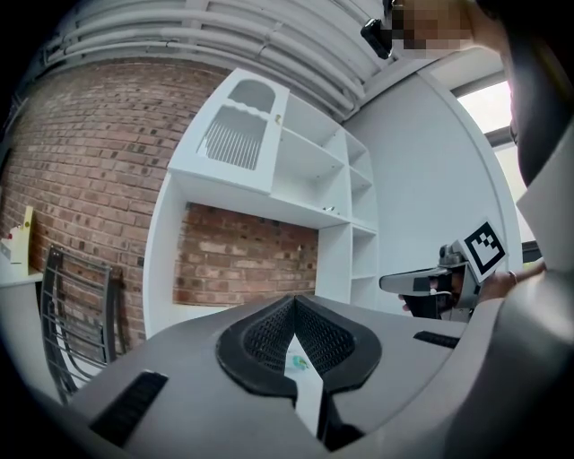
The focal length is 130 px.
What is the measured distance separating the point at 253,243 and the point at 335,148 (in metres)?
0.756

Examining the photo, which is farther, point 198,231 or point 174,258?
point 198,231

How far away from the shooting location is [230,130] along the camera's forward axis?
14.44 inches

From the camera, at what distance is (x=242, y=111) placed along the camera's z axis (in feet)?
1.287

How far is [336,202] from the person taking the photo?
688 mm

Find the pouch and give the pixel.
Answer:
[298, 362]

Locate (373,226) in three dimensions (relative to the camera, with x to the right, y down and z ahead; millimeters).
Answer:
(478, -12, 730)

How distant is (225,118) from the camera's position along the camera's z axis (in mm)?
362

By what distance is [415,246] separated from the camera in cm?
64.5

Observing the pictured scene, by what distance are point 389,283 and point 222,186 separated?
0.446 metres

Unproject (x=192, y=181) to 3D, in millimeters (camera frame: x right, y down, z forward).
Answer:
(-289, -136, 330)

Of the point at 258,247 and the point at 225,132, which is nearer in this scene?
the point at 225,132

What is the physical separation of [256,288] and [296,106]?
102.9 cm

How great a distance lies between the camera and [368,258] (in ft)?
2.469

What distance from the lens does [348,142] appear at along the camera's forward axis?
83.2 cm

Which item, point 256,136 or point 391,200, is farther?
point 391,200

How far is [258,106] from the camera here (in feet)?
1.425

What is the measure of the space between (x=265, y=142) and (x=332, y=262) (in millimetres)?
604
